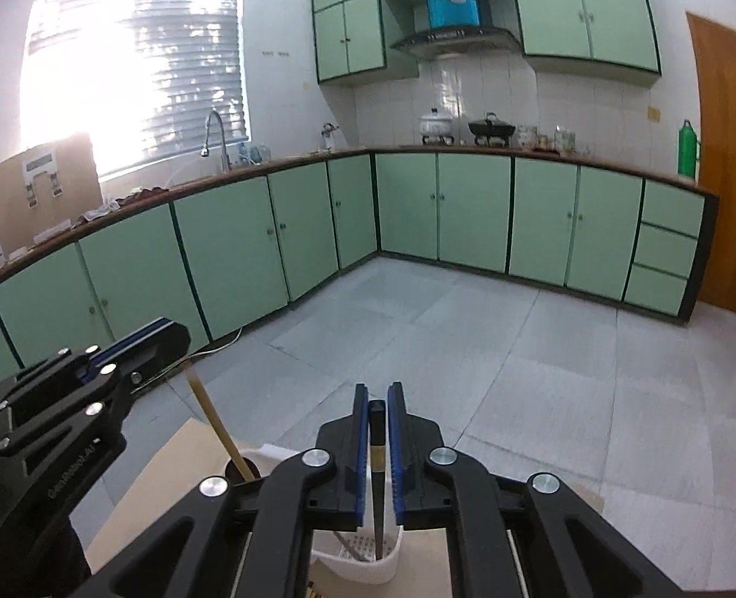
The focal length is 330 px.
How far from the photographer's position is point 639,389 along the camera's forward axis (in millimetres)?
969

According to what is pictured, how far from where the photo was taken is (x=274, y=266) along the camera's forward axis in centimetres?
165.1

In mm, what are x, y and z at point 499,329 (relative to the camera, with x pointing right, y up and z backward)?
(614, -142, -1462)

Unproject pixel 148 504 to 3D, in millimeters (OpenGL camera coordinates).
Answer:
(-287, -262, -297)

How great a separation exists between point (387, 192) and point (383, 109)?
901 mm

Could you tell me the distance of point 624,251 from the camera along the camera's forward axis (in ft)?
4.45

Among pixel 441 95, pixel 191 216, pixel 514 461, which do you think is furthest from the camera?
pixel 441 95

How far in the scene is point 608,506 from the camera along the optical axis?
2.014 ft

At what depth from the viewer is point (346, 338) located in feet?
4.99

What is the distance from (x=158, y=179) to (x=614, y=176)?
2.40 m

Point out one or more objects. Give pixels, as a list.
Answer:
- dark chopstick [377, 491]

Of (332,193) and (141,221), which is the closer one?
(141,221)

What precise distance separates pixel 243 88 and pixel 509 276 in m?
2.09

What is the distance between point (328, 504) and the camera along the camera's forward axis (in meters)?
0.06

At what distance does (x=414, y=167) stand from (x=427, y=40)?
34.18 inches

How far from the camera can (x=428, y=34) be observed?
5.009ft

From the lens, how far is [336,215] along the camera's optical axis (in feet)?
6.42

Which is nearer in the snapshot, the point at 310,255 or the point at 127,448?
the point at 127,448
